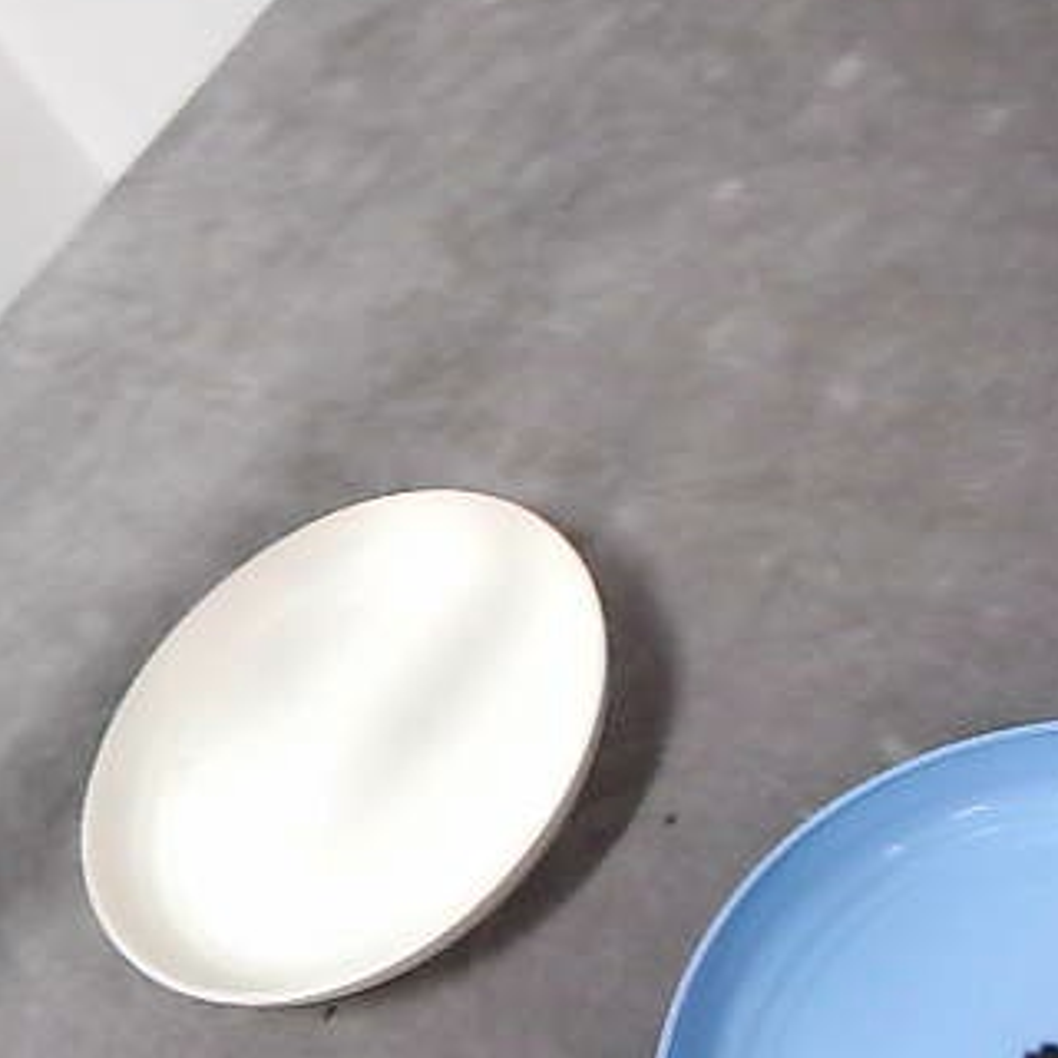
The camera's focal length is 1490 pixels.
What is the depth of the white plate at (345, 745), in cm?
48.0
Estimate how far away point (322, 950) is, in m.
0.46
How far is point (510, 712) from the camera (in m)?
0.48
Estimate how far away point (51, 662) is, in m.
0.63
